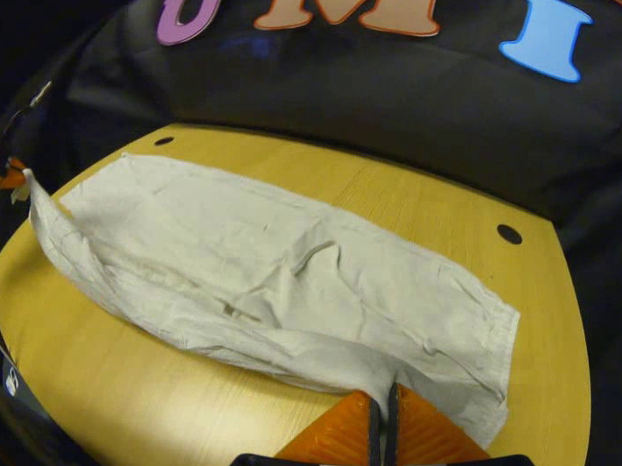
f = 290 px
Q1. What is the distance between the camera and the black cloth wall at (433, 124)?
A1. 0.478 m.

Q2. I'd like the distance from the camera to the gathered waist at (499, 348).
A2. 0.233 m.

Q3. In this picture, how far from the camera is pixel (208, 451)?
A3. 0.145 m.

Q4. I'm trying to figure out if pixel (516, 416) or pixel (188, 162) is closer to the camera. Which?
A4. Pixel (516, 416).

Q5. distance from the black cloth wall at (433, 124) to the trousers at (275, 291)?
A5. 0.452 m.

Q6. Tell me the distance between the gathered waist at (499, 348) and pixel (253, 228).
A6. 0.352 m.

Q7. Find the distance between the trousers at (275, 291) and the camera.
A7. 0.290 m.

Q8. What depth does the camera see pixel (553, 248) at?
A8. 0.405 m.

